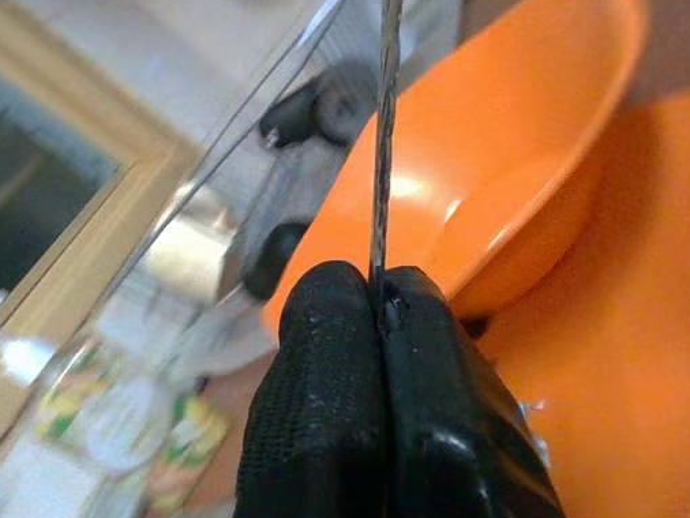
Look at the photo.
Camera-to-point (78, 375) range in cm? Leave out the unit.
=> 36.6
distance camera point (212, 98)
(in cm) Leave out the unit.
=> 79.0
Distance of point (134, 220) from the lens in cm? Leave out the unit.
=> 61.9
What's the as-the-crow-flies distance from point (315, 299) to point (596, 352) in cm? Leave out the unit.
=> 13.9
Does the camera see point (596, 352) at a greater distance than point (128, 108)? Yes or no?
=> No.
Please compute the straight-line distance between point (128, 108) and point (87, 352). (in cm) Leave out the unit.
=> 43.0
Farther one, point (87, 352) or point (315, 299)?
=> point (87, 352)
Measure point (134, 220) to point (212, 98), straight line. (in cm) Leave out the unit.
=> 25.9
